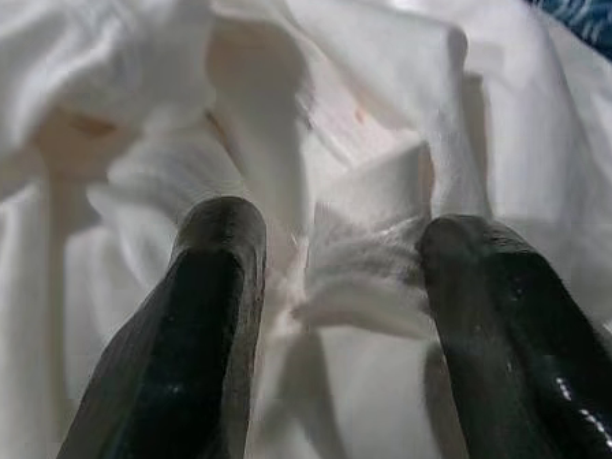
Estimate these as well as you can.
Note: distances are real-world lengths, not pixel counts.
* **the point at (118, 201) ↔ the point at (284, 153) distance:** 2 in
* **measured depth of the point at (118, 201):** 5 in
* **camera-nearest of the point at (324, 413) and the point at (284, 153):** the point at (324, 413)
* **camera depth of the point at (478, 32):** 6 in
* **the point at (4, 209) range from camera:** 5 in
* **the point at (4, 22) camera depth:** 5 in
